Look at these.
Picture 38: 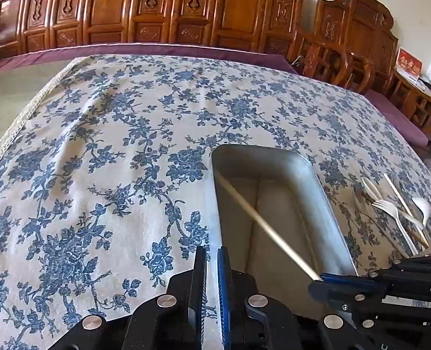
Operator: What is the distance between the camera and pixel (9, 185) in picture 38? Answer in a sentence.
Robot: The distance between the lens and pixel (9, 185) in picture 38 is 23.5 centimeters.
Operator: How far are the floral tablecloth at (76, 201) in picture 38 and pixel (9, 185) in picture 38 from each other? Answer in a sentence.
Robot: The floral tablecloth at (76, 201) in picture 38 and pixel (9, 185) in picture 38 sit about 11.7 centimeters from each other.
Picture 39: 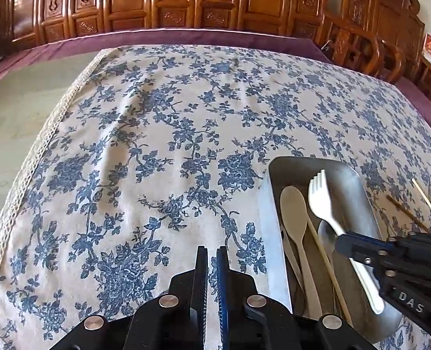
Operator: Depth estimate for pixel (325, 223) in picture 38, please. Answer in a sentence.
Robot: The range from the camera to pixel (325, 223) in picture 38 is 23.2 centimeters.
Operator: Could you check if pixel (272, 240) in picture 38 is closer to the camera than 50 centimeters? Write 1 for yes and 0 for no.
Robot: 1
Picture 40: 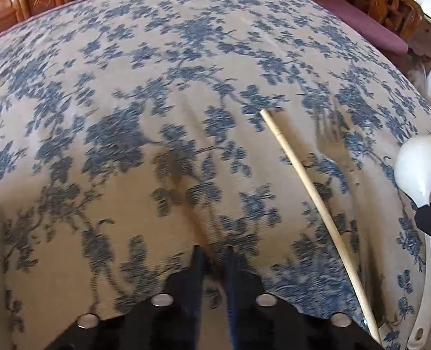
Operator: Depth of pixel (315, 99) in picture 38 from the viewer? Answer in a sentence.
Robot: Along the camera's viewing axis, pixel (315, 99) in picture 38 is 58.6 centimeters out.
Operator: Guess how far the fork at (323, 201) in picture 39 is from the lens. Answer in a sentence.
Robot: As far as I can tell, the fork at (323, 201) in picture 39 is 20.4 centimeters from the camera.
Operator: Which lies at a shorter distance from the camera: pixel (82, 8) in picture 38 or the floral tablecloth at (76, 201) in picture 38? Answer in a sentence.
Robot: Comparing pixel (82, 8) in picture 38 with the floral tablecloth at (76, 201) in picture 38, the nearer to the camera is the floral tablecloth at (76, 201) in picture 38.
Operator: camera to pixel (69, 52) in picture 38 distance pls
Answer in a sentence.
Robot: Along the camera's viewing axis, pixel (69, 52) in picture 38 is 91.6 centimeters out.
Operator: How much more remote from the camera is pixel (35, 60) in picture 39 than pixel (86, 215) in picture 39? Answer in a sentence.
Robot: Depth-wise, pixel (35, 60) in picture 39 exceeds pixel (86, 215) in picture 39 by 59.4 centimeters.
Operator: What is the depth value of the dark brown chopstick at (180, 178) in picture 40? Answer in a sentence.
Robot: The camera is separated from the dark brown chopstick at (180, 178) in picture 40 by 15.3 centimeters.
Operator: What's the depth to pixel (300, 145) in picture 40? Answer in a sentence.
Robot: Measured from the camera, pixel (300, 145) in picture 40 is 17.5 centimeters away.
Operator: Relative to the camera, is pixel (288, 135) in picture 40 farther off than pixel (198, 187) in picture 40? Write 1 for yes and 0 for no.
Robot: 1
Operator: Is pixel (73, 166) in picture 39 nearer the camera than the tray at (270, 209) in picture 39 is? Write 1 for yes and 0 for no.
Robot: 0
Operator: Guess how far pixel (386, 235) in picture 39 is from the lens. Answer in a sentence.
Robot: Pixel (386, 235) in picture 39 has a depth from the camera of 26.8 centimeters.
